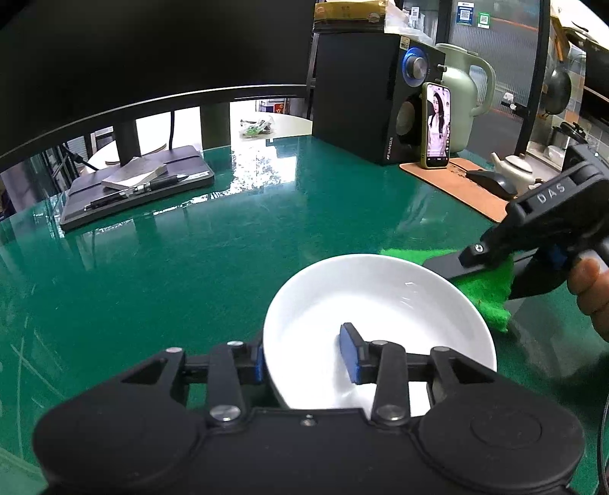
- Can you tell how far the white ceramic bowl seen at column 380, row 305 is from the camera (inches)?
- 6.3 inches
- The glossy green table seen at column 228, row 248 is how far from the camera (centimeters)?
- 24.9 centimeters
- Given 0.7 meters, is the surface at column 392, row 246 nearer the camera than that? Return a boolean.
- True
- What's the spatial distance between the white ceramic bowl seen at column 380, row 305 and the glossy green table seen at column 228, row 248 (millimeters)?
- 150 millimeters
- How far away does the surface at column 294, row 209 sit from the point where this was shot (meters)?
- 0.311 meters
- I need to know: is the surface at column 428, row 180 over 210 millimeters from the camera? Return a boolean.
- True
